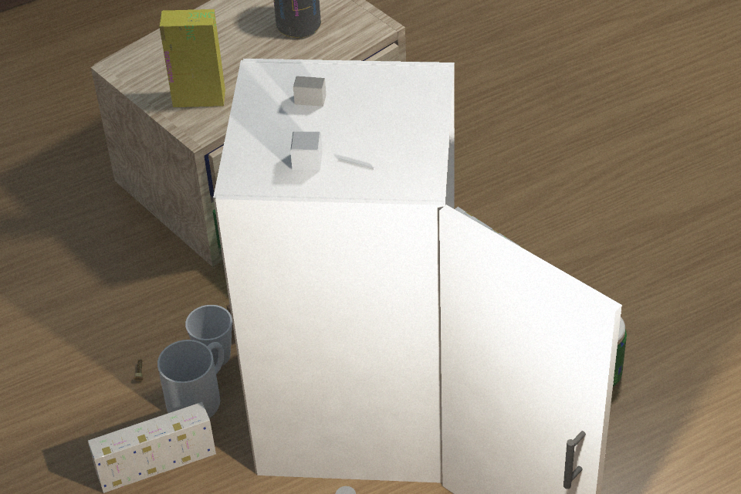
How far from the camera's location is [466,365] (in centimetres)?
232.8

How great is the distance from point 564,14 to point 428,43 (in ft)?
0.971

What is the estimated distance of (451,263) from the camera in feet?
7.215

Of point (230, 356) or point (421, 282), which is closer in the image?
point (421, 282)

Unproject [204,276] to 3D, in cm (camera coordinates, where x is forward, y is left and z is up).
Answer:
(293.1, 29.8, -5.3)

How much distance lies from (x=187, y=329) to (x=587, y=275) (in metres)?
0.715

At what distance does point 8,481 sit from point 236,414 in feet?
1.259

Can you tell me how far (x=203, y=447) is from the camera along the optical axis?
2.634 m

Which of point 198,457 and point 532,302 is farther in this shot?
point 198,457

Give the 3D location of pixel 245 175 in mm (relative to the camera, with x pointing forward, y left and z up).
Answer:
(2201, 169, 96)

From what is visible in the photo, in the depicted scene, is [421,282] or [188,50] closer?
[421,282]

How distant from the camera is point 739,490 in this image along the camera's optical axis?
101.27 inches

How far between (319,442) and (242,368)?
205 mm

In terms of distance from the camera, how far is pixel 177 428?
2584 millimetres

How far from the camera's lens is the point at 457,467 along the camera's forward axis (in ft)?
8.289

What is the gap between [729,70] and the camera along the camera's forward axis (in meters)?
3.258

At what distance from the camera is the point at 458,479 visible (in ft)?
8.361
